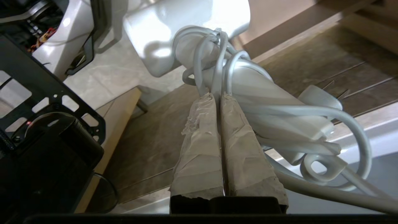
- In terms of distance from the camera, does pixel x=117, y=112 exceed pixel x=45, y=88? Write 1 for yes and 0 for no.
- 1
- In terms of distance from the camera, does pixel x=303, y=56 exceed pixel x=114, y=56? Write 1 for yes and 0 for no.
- 0
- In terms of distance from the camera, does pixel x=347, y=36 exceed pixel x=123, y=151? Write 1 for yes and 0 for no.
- 0
